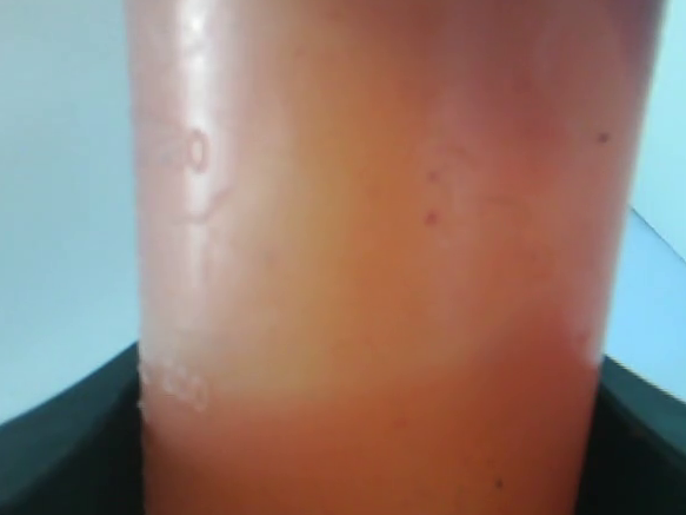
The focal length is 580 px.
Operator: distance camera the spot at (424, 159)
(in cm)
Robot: Its depth is about 6.4cm.
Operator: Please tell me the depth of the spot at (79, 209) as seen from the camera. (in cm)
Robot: Depth: 34.2cm.
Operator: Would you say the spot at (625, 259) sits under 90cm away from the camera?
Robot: yes
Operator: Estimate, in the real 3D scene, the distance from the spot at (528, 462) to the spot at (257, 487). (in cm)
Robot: I'd say 3.7cm.
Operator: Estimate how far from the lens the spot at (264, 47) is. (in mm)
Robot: 62mm or so.
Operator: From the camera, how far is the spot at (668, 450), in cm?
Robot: It's 7.4cm away.
